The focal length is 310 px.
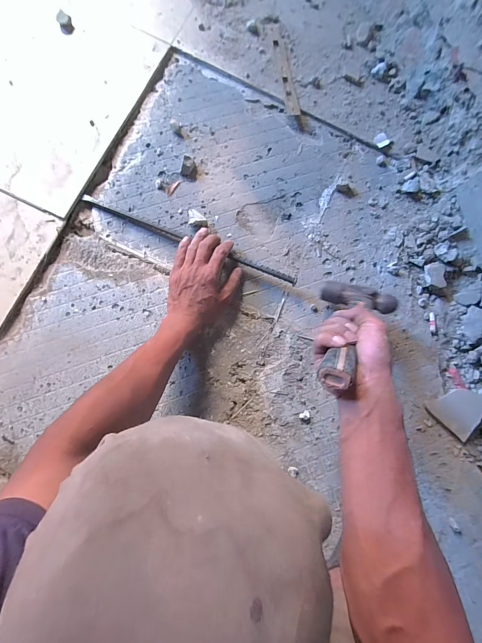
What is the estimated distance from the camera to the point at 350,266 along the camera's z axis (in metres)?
0.57

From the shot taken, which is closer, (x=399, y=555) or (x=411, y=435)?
(x=399, y=555)

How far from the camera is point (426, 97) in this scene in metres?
0.59

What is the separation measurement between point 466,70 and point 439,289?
362 mm

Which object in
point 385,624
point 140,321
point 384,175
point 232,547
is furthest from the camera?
point 384,175

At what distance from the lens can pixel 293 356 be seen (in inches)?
20.99

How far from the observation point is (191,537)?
0.10 metres

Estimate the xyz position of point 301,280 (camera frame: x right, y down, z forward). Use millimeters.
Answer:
(108, -73, 555)

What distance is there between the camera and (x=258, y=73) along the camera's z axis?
589 mm

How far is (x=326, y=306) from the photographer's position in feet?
1.79

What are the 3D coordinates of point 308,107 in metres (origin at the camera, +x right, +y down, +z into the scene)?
(0.129, -0.410, 0.593)

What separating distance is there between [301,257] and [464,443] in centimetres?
43.3

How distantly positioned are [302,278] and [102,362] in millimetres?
369

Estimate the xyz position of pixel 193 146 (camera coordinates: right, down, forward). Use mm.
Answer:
(-88, -320, 565)

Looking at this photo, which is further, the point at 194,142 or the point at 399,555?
the point at 194,142

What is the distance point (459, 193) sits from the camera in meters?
0.57

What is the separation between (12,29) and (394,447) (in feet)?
2.91

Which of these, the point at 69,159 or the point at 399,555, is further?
the point at 69,159

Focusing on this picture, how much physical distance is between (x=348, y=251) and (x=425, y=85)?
13.65 inches

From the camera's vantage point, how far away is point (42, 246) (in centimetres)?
50.9

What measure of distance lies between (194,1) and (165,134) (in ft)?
0.91

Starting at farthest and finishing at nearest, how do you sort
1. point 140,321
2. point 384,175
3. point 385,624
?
point 384,175
point 140,321
point 385,624

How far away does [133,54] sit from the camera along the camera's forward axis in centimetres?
57.3
